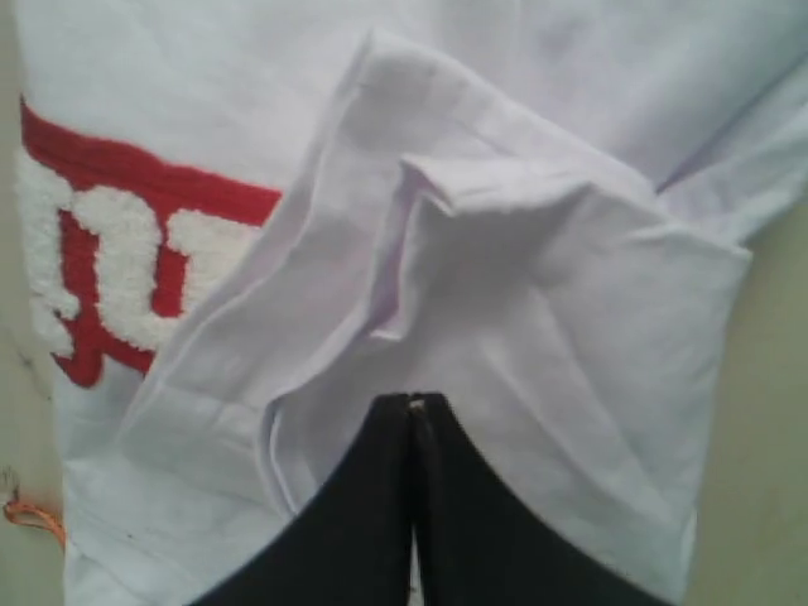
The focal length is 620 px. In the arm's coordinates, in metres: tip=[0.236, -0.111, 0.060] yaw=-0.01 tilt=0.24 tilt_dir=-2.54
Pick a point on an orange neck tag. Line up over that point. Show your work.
Orange neck tag: pixel (30, 516)
Going straight down, the gripper lands at: (457, 260)
Gap right in the image ≈ -0.196 m
Gap up in the image ≈ -0.158 m
Image right, in the arm's axes = (cos(yaw), sin(yaw)) = (cos(-0.01), sin(-0.01)) = (1.000, -0.010)
Image up, in the arm's axes = (-sin(yaw), cos(yaw)) = (0.010, 1.000)
Move = gap right * image right + gap up * image up = -0.196 * (1.000, -0.010) + (-0.158) * (0.010, 1.000) = (-0.198, -0.156) m
Target = tip + move = (0.236, -0.111) + (-0.198, -0.156) = (0.038, -0.267) m
Length of the move = sqrt((-0.198)^2 + (-0.156)^2) = 0.252 m
Lined up before moving (within 0.02 m)? 0.252 >= 0.02, so no
